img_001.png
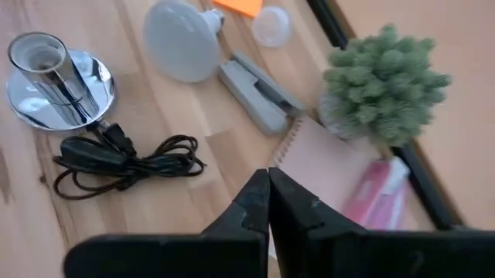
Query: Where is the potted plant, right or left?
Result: Right.
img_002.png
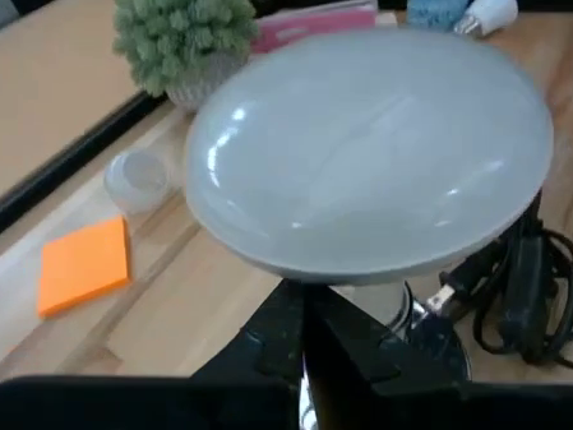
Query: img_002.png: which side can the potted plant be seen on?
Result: Left.
